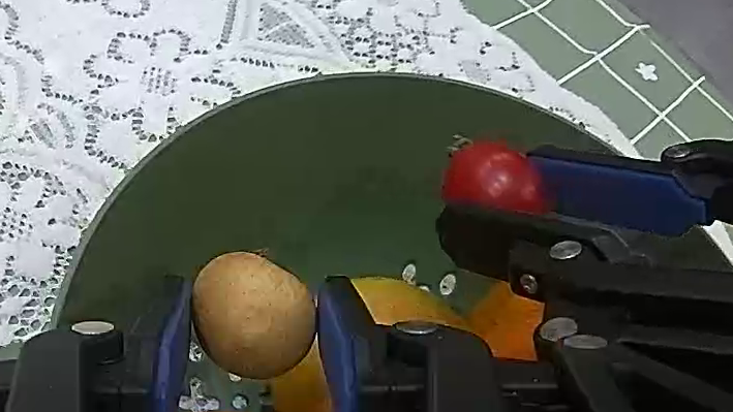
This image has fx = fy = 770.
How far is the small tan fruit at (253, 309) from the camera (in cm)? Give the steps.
Actual size ≈ 2.4 cm
Opposite edges: (253, 254), (253, 378)
Apparent size = 378 - 254 = 124 px
Distance from the camera = focal length · actual size / apparent size = 770 · 2.4 / 124 = 14.9 cm
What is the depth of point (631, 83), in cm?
39.3
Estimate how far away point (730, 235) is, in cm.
32.4
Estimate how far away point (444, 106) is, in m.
0.24
